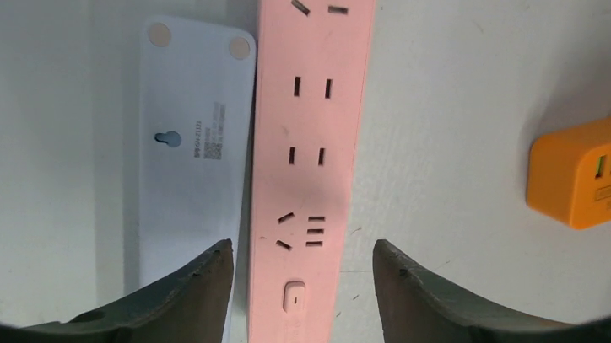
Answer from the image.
Suppose a detector swapped the horizontal pixel positions of the orange power strip @ 593,159 and the pink power strip @ 315,31, with x growing rightward. Would the x-value it gives the pink power strip @ 315,31 be too large or too small?
too large
To push the orange power strip @ 593,159 away from the pink power strip @ 315,31, should I put my hand on the left or right side of the orange power strip @ 593,159, as seen from the camera?
left
